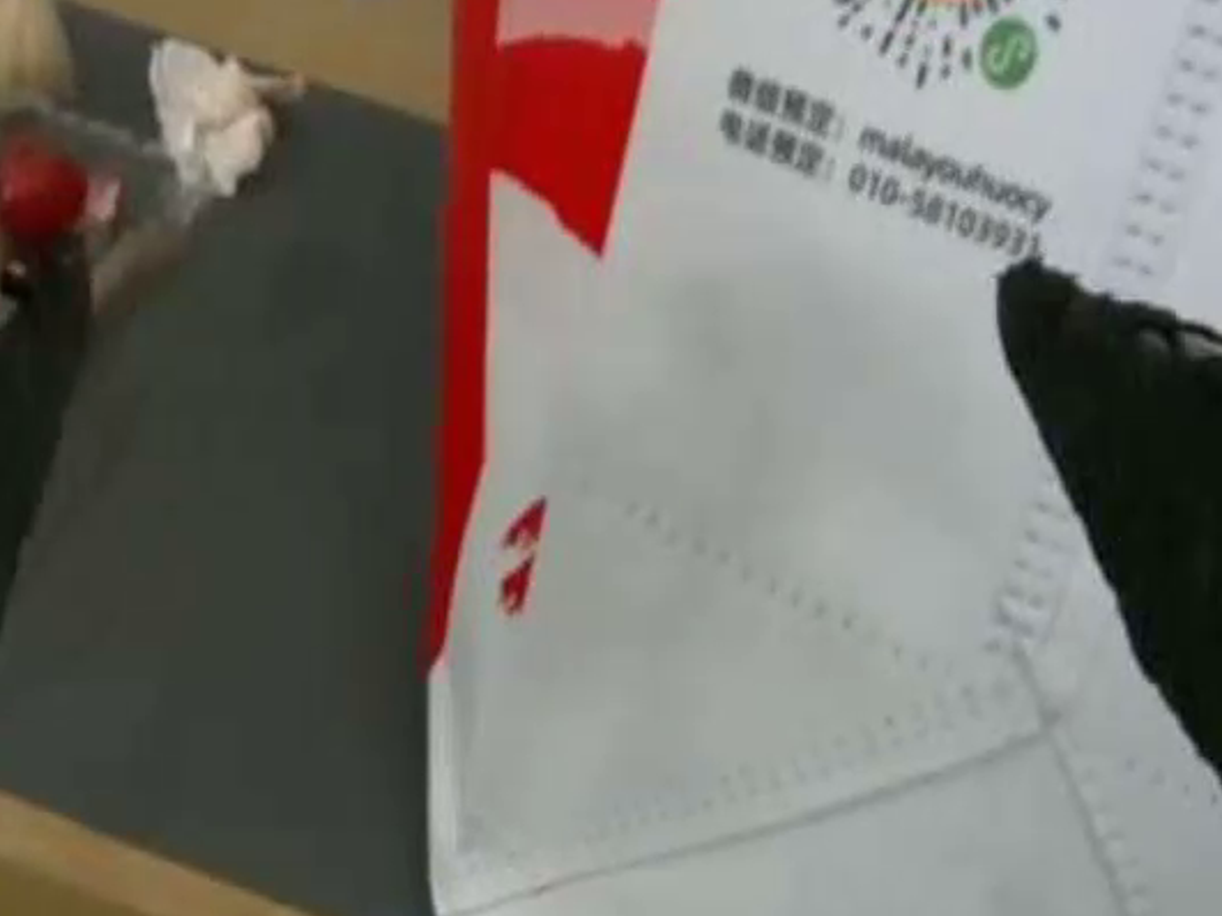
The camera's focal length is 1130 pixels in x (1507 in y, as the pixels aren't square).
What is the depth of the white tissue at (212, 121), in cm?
50.9
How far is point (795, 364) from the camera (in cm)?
21.1
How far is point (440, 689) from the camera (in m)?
0.28
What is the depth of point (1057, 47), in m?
0.19
